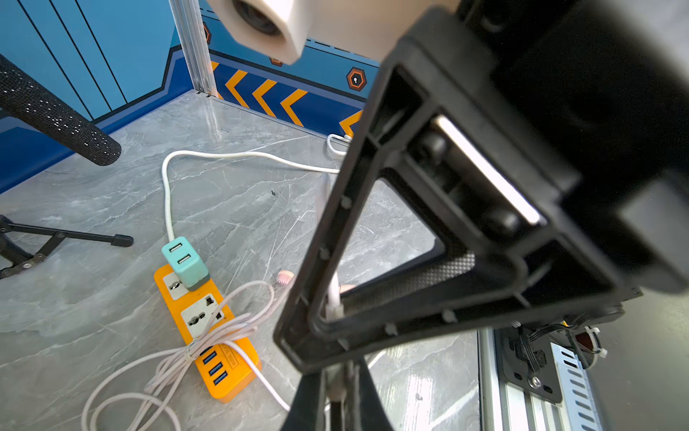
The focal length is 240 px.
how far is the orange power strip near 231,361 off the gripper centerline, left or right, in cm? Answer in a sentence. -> The lateral offset of the orange power strip near 231,361 from the gripper fingertips is 10.6 centimetres to the left.
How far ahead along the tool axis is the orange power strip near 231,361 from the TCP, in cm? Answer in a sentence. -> The along-axis distance from the fingertips to the orange power strip near 231,361 works out to 9.1 centimetres.
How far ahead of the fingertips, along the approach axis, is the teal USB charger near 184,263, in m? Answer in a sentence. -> The remaining forward travel before the fingers are even with the teal USB charger near 184,263 is 0.138 metres.
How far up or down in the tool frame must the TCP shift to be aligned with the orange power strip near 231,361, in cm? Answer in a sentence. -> In the gripper's frame, the vertical correction needed to align with the orange power strip near 231,361 is 14.8 centimetres down.
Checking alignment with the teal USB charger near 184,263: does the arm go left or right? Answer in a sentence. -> Compared with the jaws, the teal USB charger near 184,263 is off to the left.
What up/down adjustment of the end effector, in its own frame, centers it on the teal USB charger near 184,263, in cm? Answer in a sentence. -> For the arm to point straight at the teal USB charger near 184,263, its up/down shift in the tool frame is 7.1 centimetres down.
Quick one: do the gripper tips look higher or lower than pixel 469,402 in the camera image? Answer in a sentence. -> The gripper tips are higher in the camera image.
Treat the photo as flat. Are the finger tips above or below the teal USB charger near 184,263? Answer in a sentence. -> The finger tips appear below the teal USB charger near 184,263 in the photo.
